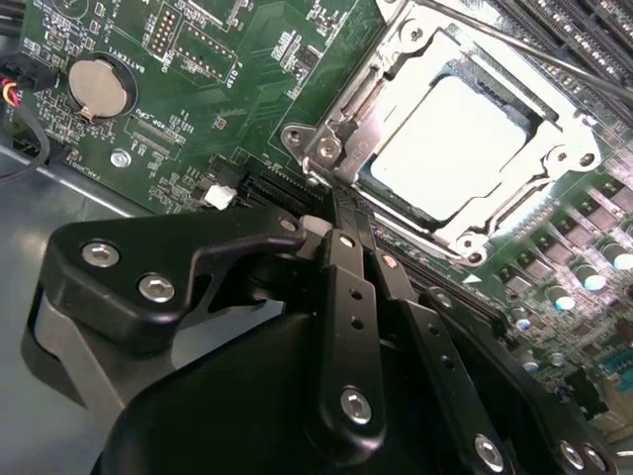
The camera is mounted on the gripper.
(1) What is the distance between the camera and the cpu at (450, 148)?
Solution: 137 millimeters.
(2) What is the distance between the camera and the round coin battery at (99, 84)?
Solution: 134 millimeters.
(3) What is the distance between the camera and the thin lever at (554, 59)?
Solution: 126 millimeters.
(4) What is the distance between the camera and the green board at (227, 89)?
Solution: 138 millimeters.
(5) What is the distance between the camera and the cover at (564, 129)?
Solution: 136 millimeters.
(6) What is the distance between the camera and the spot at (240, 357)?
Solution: 71 millimeters.
